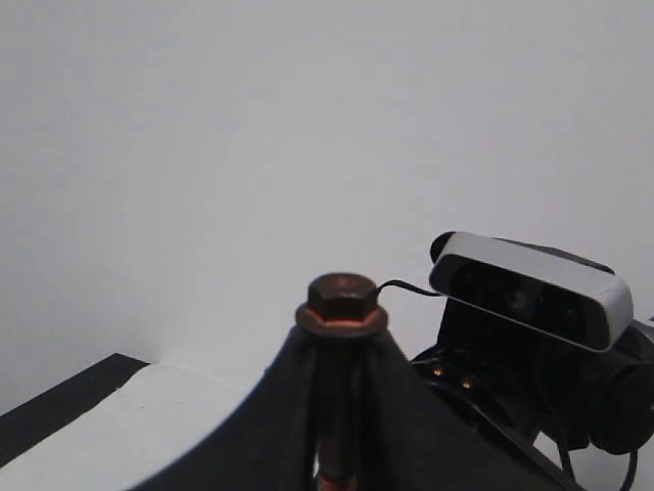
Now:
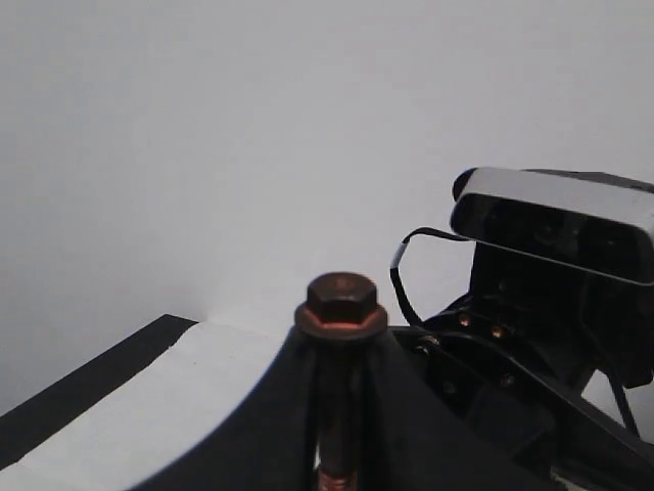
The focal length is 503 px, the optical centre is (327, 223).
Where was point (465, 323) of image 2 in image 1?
moved
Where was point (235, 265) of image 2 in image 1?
[194, 307]
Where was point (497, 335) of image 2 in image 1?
moved
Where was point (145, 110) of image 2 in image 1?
[118, 148]
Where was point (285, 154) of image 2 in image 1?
[255, 202]
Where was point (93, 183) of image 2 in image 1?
[55, 215]
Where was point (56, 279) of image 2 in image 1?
[4, 310]
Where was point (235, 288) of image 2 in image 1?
[192, 331]
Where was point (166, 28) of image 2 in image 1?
[148, 72]
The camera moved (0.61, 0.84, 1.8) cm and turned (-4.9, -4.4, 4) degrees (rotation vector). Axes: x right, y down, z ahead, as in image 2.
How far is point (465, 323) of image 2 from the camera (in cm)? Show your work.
Match in image 1: it moved, so can't triangulate
Depth: about 18.2 cm
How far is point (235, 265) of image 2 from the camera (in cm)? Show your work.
Match in image 1: (194, 307)
Lens distortion: small
Without the rotation = (194, 307) rotated by (4.9, 4.4, -4) degrees = (240, 270)
Disparity in x = 240 - 235 = 5 px, too small to triangulate
Depth: about 77.4 cm
